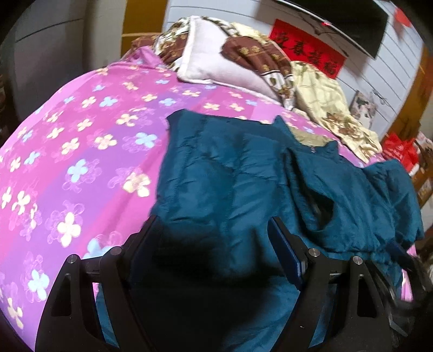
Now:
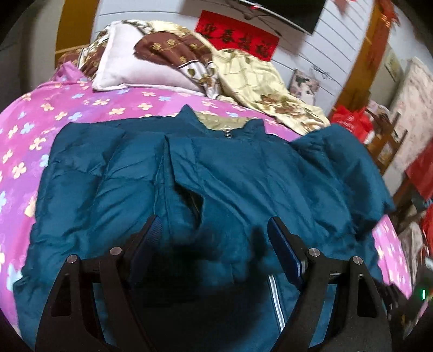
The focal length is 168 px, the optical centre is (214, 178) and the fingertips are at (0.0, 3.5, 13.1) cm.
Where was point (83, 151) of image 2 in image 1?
[217, 143]
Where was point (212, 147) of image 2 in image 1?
[320, 163]
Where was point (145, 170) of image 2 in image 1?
[271, 172]
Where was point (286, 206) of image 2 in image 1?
[362, 218]
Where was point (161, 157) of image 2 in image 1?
[283, 163]
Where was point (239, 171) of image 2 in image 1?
[339, 185]
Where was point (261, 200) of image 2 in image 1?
[351, 211]
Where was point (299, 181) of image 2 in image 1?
[368, 201]
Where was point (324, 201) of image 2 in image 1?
[380, 219]
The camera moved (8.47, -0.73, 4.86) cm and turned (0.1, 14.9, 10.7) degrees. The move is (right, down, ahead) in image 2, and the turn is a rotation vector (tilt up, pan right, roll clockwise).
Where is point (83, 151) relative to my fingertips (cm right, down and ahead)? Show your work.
In image 1: (217, 143)
Lens distortion: too large to triangulate
Depth ≈ 13.8 cm
Right of the camera ≈ -14.0 cm
Down from the camera ≈ -2.8 cm
From the fingertips = (right, down, depth) − fingertips = (-14.0, -2.8, 13.8) − (0.0, 3.5, 13.1) = (-14.0, -6.3, 0.7) cm
Would the fingertips close on that exact spot? no
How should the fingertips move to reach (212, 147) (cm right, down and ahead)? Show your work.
In image 1: (320, 163)
Lens distortion: too large to triangulate
Depth ≈ 17.6 cm
Right of the camera = (x − centre x) × depth / focal length = (212 − 214) × 17.6 / 168 = -0.2 cm
Down from the camera = (y − centre y) × depth / focal length = (147 − 178) × 17.6 / 168 = -3.2 cm
From the fingertips = (right, down, depth) − fingertips = (-0.2, -3.2, 17.6) − (0.0, 3.5, 13.1) = (-0.2, -6.7, 4.5) cm
Would the fingertips close on that exact spot? no
